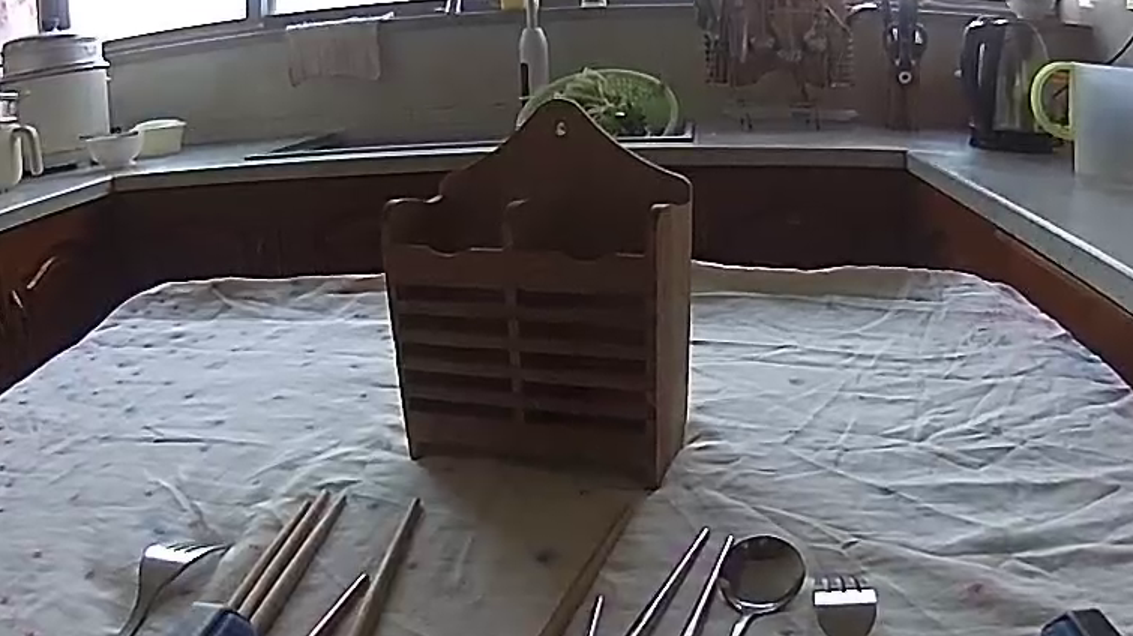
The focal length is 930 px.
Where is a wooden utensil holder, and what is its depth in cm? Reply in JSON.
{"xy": [542, 273], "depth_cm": 44.1}
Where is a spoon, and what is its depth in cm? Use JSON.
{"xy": [758, 572], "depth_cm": 36.0}
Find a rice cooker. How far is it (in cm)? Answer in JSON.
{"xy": [59, 77], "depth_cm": 164.4}
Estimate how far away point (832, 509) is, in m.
0.428
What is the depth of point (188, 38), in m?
2.016
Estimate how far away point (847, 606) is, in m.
0.327
